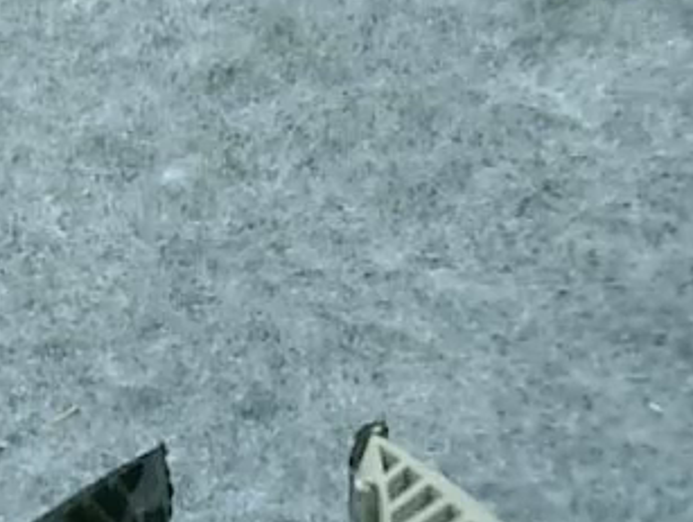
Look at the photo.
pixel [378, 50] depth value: 14.9 cm.
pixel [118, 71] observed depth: 15.2 cm.
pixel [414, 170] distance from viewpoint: 14.7 cm.
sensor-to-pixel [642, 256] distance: 14.2 cm.
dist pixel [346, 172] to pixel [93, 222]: 3.8 cm.
